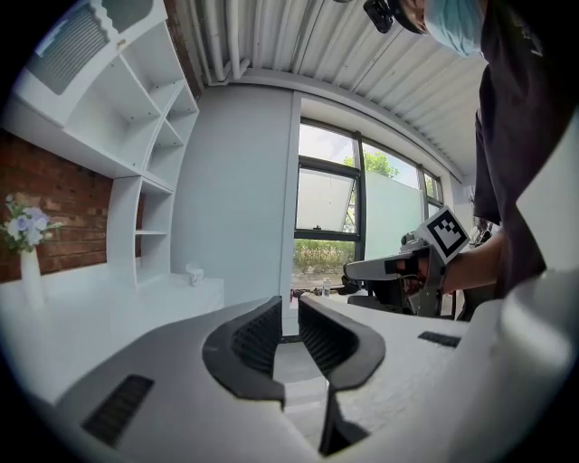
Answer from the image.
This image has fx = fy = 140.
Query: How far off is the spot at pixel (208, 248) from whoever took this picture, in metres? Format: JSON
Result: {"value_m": 1.024}
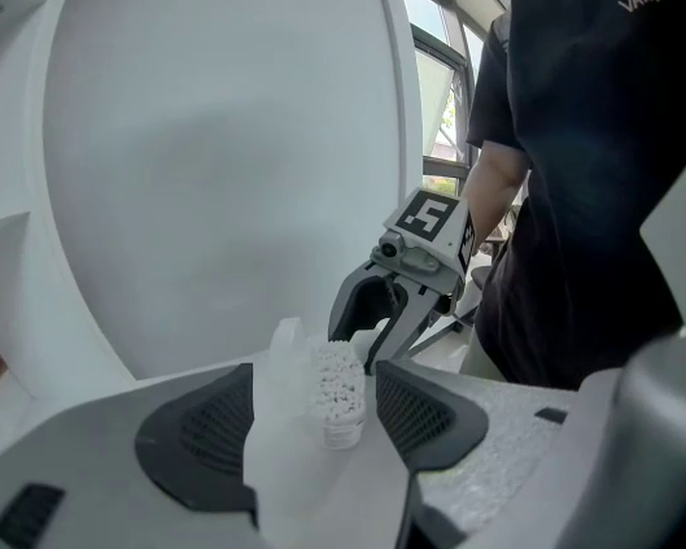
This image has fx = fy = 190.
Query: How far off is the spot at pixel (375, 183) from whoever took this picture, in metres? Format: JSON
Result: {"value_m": 0.605}
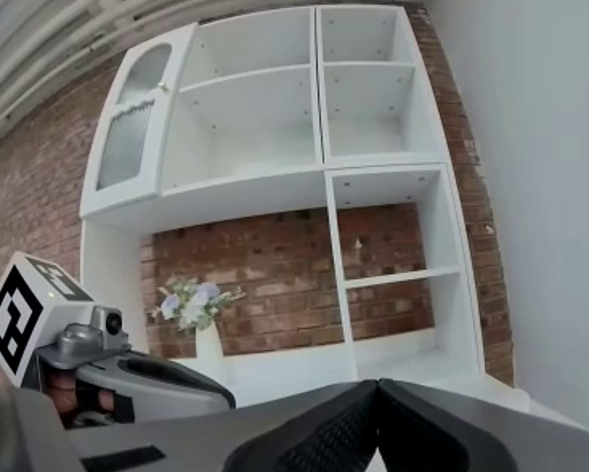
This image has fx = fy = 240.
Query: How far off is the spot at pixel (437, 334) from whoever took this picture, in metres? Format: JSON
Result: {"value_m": 0.599}
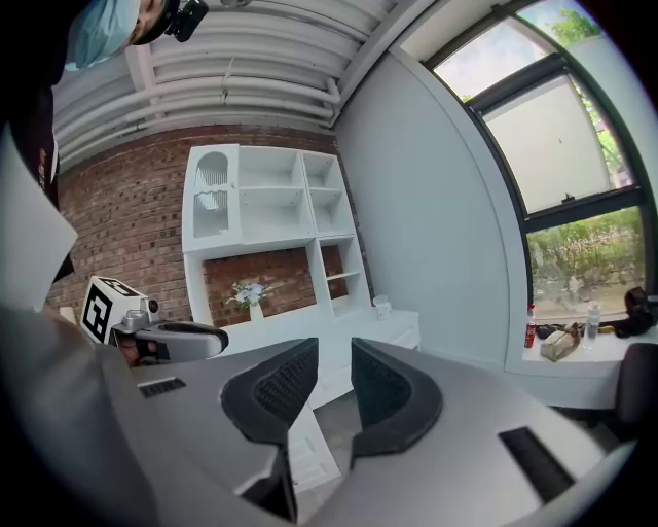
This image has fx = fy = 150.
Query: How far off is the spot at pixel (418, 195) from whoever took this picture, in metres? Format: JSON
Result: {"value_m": 0.901}
